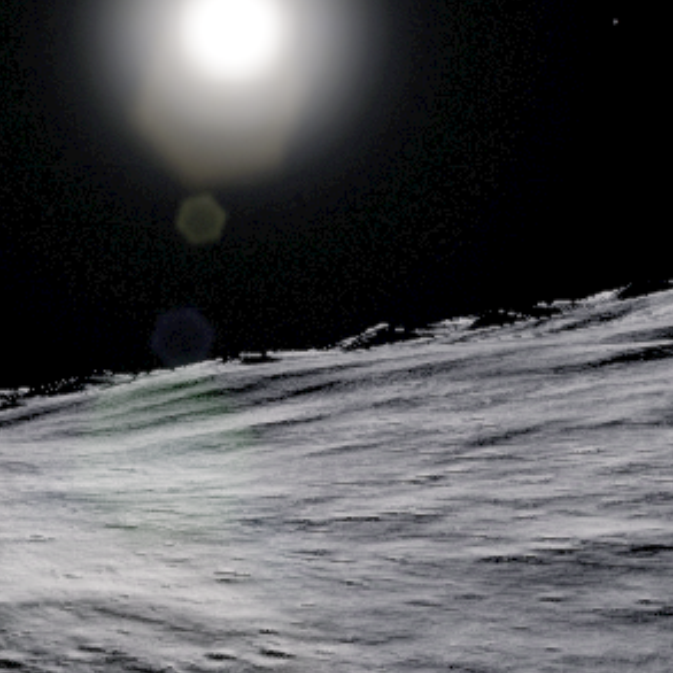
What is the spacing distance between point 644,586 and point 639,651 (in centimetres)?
293

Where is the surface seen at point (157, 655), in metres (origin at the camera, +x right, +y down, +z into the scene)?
(-3.18, 5.51, 12.81)

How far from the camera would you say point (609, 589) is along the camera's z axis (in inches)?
632

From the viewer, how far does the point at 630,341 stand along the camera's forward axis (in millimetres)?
85819

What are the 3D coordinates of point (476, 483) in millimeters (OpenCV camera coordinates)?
(4387, 4920, 26764)

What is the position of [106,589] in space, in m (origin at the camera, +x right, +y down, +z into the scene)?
(-5.11, 5.56, 15.94)

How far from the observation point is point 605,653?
43.6ft

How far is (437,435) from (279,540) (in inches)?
791

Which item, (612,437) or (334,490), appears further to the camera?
(612,437)

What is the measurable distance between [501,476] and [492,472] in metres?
1.03

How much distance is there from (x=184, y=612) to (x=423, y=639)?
4.62m

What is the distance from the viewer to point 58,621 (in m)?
14.0

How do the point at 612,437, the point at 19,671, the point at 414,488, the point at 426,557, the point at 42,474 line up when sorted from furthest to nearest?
the point at 42,474 > the point at 612,437 > the point at 414,488 > the point at 426,557 > the point at 19,671

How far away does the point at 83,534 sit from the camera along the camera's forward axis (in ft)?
69.9

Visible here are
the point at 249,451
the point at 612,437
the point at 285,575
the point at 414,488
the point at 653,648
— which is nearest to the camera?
the point at 653,648

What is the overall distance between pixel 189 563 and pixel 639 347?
55.8 m

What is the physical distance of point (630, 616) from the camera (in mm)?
14715

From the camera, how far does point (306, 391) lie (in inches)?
3008

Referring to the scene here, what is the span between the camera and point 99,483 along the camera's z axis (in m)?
33.4

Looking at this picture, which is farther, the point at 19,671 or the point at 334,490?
the point at 334,490

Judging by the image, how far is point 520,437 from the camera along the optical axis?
3551cm

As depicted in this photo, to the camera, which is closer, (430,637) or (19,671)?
(19,671)

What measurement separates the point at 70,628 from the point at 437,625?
682 cm
